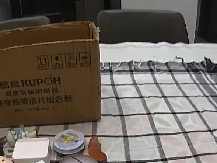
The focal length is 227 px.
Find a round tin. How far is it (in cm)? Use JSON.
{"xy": [68, 142], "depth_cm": 34.3}
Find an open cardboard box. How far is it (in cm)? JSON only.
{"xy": [36, 77], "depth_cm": 34.8}
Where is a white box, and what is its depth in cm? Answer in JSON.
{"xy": [32, 152], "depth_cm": 32.1}
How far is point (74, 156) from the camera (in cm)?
30.7
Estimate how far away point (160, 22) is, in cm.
82.2
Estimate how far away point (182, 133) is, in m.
0.374
